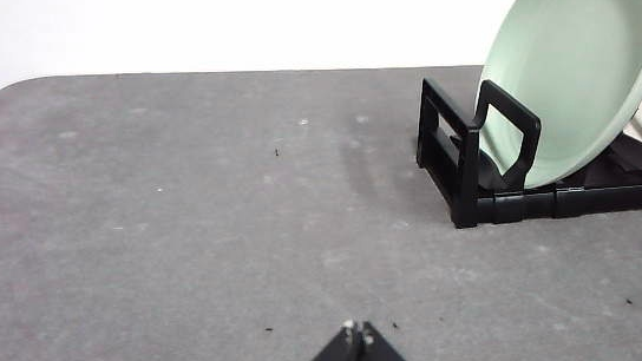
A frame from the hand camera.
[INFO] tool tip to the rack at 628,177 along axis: 32.7 centimetres
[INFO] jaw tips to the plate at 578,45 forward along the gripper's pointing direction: 33.0 centimetres
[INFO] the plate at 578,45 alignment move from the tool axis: right: 17.2 centimetres, up: 6.1 centimetres
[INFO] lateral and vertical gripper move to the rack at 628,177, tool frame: right: 22.8 centimetres, down: 4.4 centimetres
